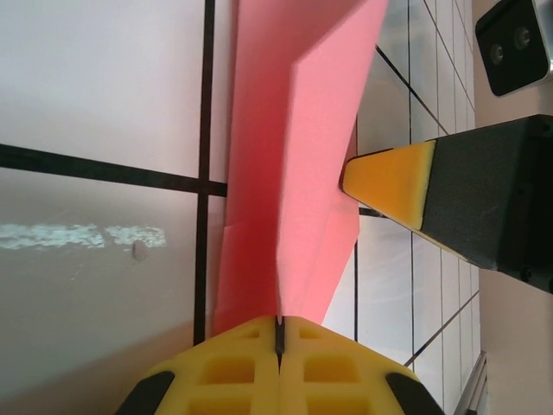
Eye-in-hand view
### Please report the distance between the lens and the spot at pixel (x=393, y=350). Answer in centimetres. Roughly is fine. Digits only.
21

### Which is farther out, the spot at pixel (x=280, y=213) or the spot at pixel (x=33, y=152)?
spot at pixel (x=280, y=213)

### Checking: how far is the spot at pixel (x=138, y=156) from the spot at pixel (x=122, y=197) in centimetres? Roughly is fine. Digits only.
1

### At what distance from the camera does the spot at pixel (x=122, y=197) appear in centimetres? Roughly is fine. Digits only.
7

